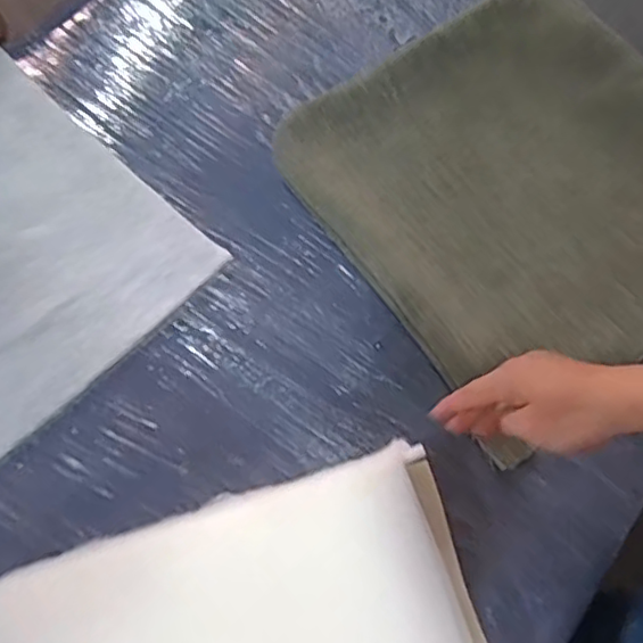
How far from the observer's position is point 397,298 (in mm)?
698

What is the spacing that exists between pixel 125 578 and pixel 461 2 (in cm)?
75.5

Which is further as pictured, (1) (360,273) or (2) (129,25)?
(2) (129,25)

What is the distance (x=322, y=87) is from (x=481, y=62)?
0.645ft

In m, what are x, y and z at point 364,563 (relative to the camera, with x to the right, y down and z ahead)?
(0.037, 0.200, 0.580)

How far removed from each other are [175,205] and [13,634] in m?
0.420

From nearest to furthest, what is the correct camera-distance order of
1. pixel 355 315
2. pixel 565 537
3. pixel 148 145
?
pixel 565 537
pixel 355 315
pixel 148 145

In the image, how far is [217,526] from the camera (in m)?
0.600

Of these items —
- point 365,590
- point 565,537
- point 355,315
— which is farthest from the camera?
point 355,315

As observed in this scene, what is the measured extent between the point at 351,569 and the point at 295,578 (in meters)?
0.047

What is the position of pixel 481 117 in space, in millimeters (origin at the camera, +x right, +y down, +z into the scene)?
(192, -244, 777)

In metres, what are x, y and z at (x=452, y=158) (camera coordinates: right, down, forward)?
(0.155, -0.193, 0.777)

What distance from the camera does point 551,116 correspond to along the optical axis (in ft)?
2.539

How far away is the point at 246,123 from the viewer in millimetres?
796

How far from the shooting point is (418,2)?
84.0 centimetres

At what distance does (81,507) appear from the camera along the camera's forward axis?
0.669m

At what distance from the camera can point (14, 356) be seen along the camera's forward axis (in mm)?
706

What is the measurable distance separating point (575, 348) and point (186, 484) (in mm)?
410

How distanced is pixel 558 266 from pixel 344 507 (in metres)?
0.350

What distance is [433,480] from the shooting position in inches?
25.25

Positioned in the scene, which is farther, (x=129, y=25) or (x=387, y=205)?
(x=129, y=25)

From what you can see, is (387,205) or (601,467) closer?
(601,467)

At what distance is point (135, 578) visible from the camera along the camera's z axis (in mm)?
593
